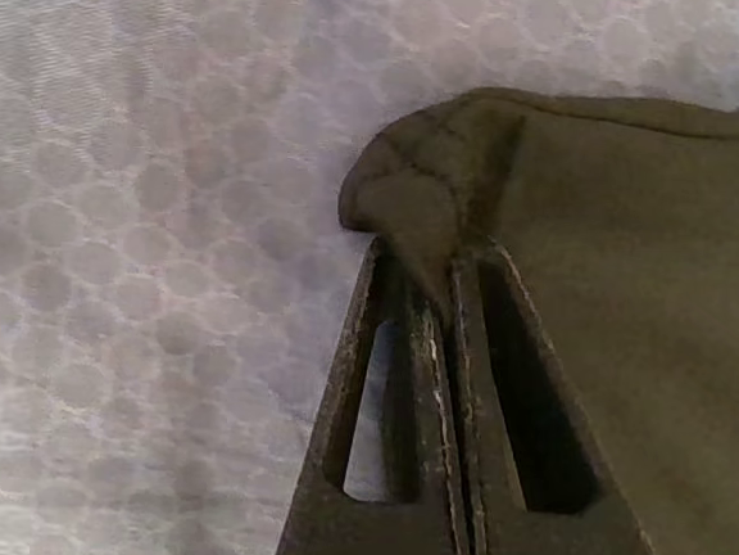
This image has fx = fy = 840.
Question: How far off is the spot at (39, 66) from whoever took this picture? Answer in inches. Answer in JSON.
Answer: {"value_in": 4.8}

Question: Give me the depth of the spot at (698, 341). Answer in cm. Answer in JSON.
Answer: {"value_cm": 15.0}

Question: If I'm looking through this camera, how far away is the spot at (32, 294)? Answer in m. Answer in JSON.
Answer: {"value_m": 0.128}

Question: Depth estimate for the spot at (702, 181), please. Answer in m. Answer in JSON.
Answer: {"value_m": 0.142}

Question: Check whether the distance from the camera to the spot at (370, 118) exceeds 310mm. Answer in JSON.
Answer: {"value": false}

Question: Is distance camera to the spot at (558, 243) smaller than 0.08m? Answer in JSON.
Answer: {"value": false}

